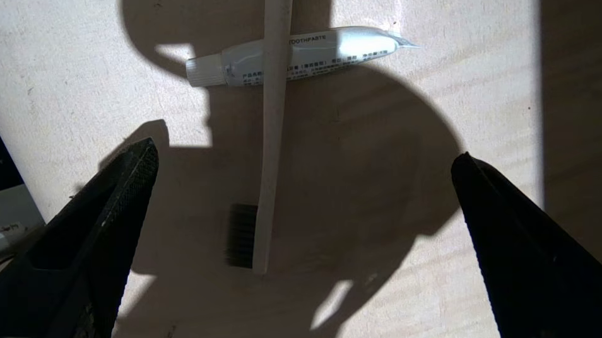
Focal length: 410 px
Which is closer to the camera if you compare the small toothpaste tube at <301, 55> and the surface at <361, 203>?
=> The small toothpaste tube at <301, 55>.
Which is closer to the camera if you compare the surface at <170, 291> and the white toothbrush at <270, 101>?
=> The white toothbrush at <270, 101>.
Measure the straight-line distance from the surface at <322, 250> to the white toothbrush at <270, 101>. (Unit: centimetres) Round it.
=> 6 cm.
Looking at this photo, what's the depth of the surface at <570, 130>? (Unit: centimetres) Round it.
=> 16 cm.
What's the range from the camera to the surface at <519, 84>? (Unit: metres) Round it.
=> 0.15 m.
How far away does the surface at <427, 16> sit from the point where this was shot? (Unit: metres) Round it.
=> 0.14 m.
